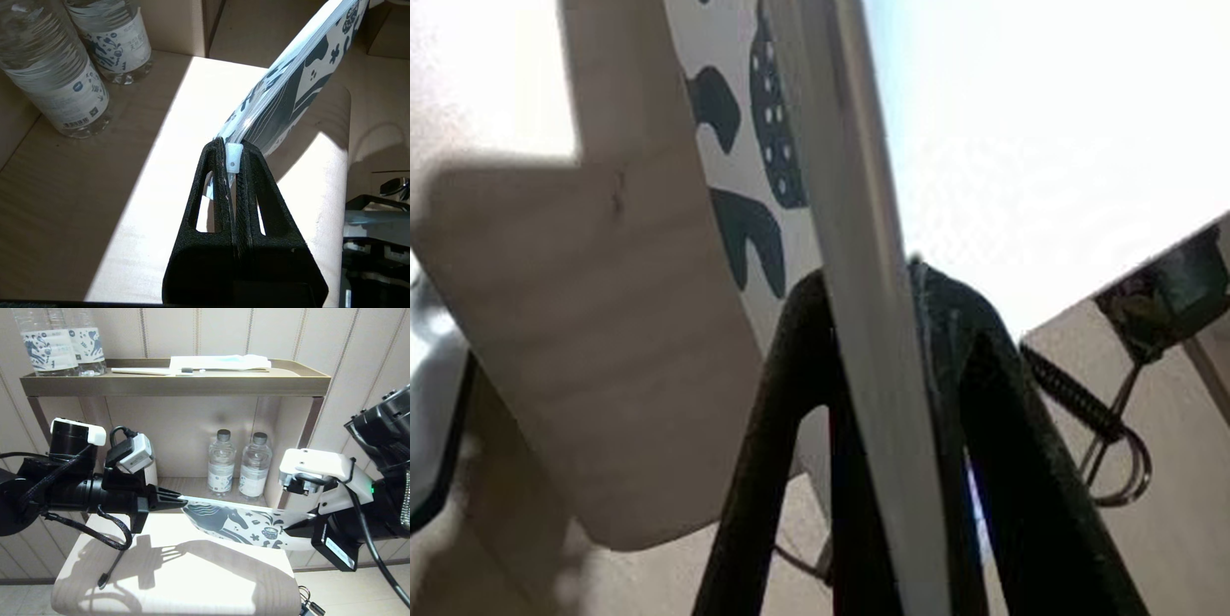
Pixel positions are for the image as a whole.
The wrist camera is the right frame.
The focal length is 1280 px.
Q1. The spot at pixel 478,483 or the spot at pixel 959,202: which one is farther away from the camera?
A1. spot at pixel 478,483

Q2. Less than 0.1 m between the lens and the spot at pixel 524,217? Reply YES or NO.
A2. NO

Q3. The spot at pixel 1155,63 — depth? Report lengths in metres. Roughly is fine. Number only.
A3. 0.28

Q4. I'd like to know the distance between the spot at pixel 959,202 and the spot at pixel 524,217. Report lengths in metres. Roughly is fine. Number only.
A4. 0.09

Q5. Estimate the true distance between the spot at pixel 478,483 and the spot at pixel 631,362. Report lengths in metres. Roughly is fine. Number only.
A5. 0.79

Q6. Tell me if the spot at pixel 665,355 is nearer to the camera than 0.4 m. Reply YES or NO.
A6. YES

